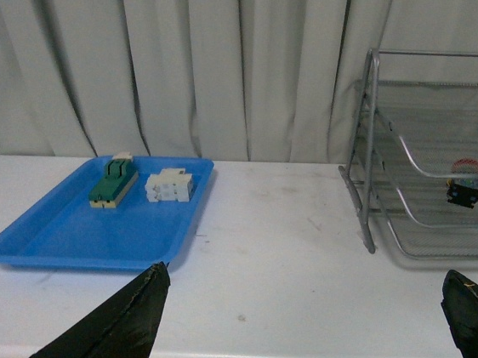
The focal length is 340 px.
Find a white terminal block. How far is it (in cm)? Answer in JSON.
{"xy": [169, 186], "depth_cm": 60.6}
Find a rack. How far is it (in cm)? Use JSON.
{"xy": [369, 156], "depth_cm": 50.1}
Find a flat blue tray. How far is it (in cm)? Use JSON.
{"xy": [48, 233], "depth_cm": 52.8}
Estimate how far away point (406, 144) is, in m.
0.399
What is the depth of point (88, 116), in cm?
69.0
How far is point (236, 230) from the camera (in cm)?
54.2
